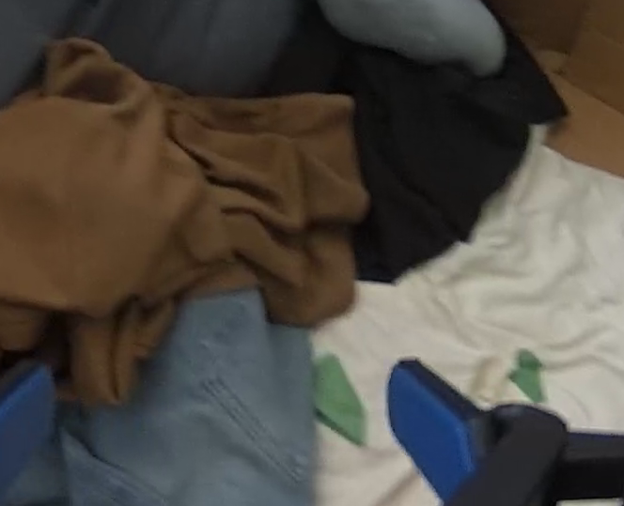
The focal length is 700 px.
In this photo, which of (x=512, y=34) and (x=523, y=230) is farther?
(x=512, y=34)

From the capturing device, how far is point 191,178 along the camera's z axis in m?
0.443

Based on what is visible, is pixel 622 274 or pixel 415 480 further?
pixel 622 274

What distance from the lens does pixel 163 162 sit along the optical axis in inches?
17.27

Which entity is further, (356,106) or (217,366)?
(356,106)

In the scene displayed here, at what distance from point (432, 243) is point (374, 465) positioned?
201 millimetres

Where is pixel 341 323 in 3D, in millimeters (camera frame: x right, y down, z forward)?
(25, 58, 573)

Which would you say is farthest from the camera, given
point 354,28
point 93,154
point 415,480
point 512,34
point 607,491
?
point 512,34

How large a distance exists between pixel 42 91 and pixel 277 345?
25.4 centimetres

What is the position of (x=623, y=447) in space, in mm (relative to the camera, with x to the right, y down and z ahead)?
(46, 29, 92)

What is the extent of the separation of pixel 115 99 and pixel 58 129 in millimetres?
57

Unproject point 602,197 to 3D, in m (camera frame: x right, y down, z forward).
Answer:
(0.307, -0.054, 0.688)

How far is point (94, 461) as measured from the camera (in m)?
0.454

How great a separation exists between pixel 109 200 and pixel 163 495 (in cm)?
20.0

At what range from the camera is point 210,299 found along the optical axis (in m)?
0.469

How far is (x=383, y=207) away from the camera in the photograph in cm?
59.7

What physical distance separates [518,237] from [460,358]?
5.46 inches

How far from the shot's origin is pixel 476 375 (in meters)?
0.558

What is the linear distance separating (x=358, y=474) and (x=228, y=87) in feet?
1.115

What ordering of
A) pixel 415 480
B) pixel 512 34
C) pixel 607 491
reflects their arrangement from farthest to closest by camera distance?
pixel 512 34
pixel 415 480
pixel 607 491

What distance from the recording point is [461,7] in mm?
623

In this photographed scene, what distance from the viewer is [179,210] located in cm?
42.9

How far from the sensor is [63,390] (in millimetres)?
439
